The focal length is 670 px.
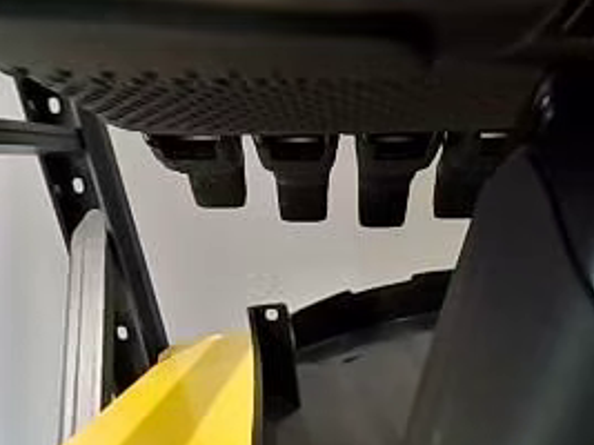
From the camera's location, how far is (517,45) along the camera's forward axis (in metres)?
0.058

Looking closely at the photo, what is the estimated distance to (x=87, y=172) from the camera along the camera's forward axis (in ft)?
1.898

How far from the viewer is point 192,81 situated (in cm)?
7.3

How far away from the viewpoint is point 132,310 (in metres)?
0.567

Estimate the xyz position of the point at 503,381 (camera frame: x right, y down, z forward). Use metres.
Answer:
(0.018, 0.014, 0.058)

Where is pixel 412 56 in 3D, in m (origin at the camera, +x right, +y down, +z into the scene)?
(0.010, -0.014, 0.060)

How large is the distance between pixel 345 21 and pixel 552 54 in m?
0.018

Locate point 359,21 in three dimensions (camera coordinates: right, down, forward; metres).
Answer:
(0.005, -0.016, 0.056)

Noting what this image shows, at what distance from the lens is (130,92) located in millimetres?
80

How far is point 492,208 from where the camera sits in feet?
0.204

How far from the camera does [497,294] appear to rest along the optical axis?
60 mm

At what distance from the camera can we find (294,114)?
0.276ft

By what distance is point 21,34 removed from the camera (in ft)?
0.210

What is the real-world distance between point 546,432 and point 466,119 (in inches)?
1.50

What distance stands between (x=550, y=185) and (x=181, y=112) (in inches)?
1.89

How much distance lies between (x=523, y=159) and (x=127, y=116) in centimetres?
5.2
